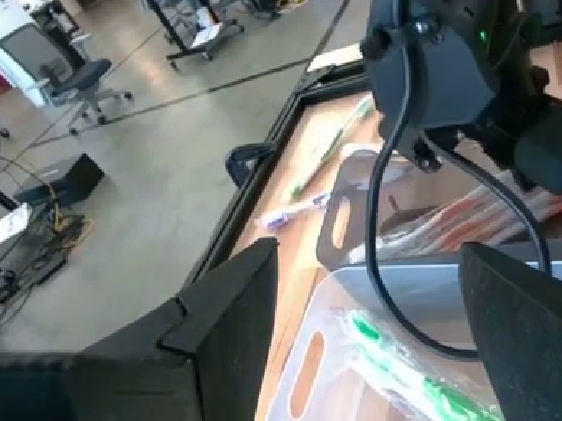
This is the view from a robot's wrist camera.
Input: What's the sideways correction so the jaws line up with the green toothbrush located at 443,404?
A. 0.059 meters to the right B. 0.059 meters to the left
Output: A. 0.059 meters to the right
